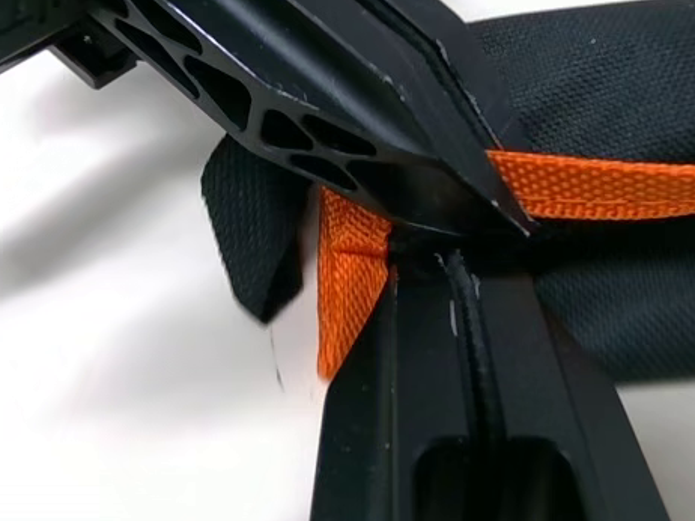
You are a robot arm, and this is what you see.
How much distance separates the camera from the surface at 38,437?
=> From where the picture was taken, the surface at 38,437 is about 10.2 cm away.
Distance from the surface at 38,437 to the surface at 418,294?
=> Measured point to point, the surface at 418,294 and the surface at 38,437 are 6.8 cm apart.
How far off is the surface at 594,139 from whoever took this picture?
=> The camera sees the surface at 594,139 at a depth of 9.2 cm.
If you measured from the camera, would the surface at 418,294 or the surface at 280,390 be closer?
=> Checking the surface at 418,294 against the surface at 280,390, the one with less depth is the surface at 418,294.
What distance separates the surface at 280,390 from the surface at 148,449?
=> Measured in 3D, the distance from the surface at 280,390 to the surface at 148,449 is 2.3 cm.
